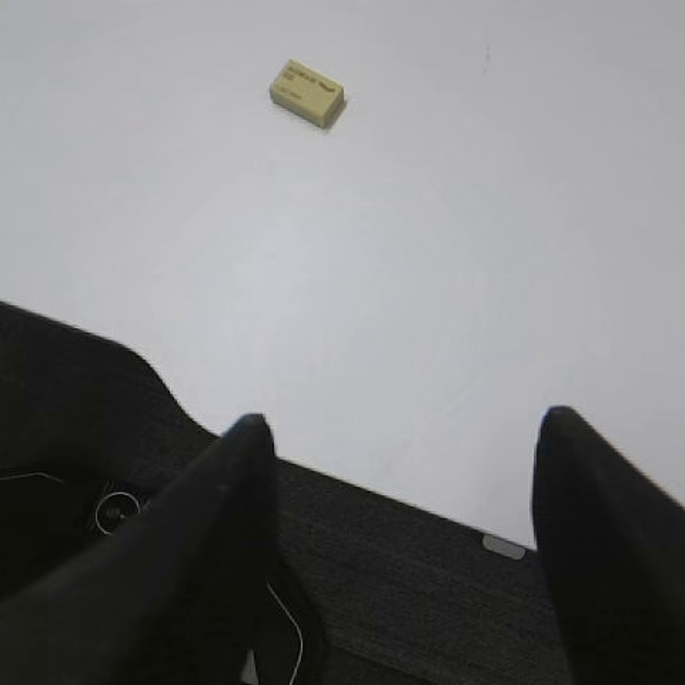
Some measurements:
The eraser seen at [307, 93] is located 0.27 m from the end effector's fingertips.
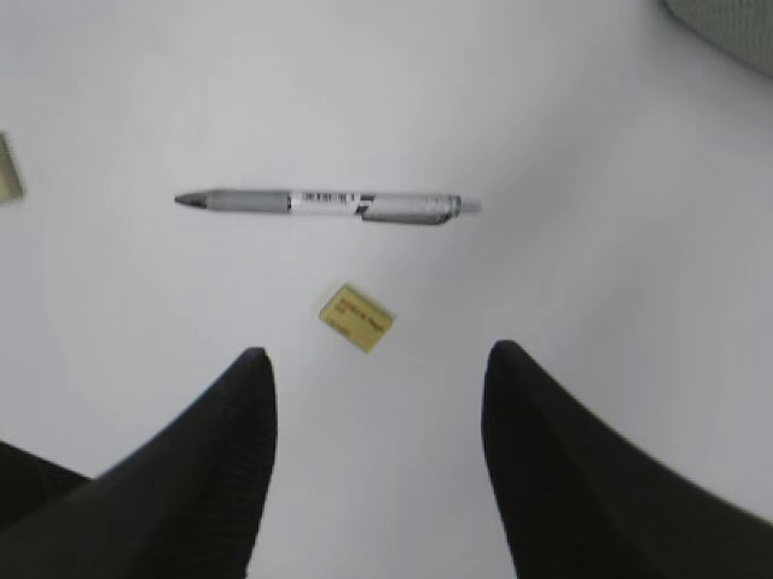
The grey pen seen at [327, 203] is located 0.17 m from the end effector's fingertips.
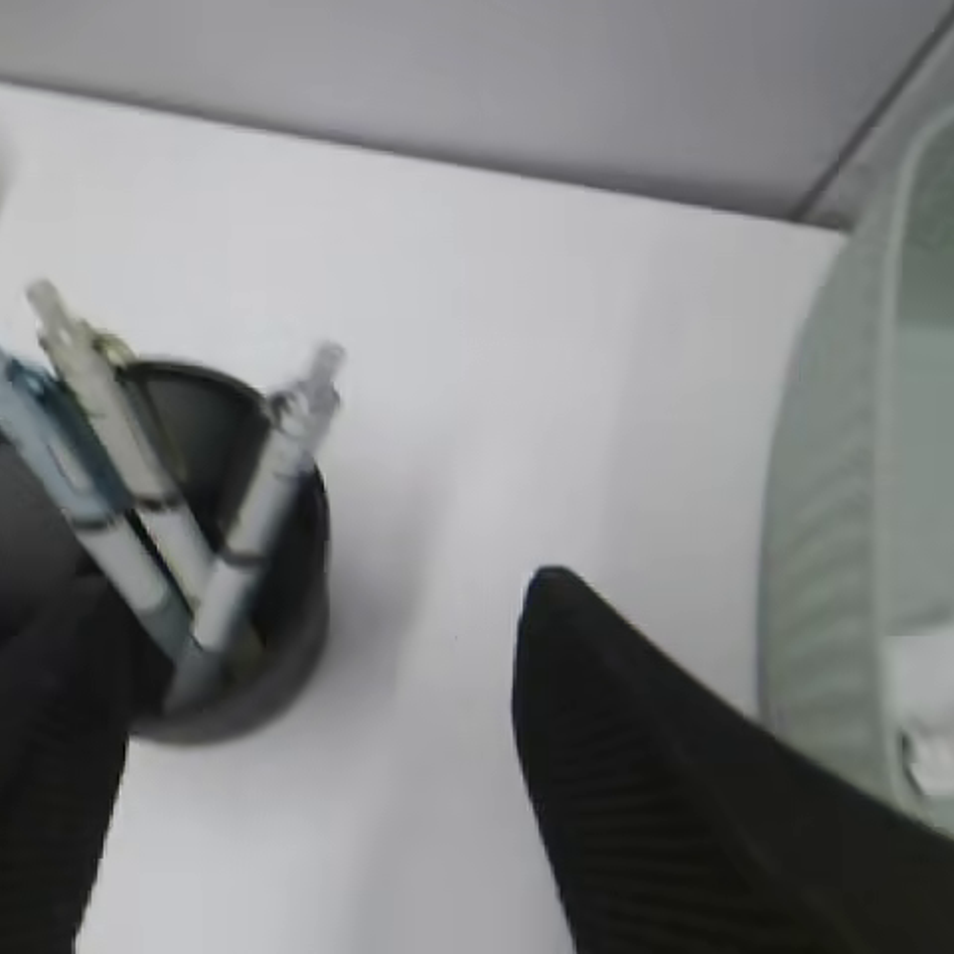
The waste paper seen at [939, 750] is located 0.23 m from the end effector's fingertips.
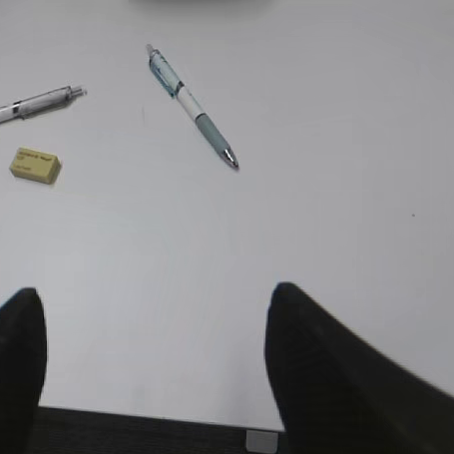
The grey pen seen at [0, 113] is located 0.34 m from the end effector's fingertips.
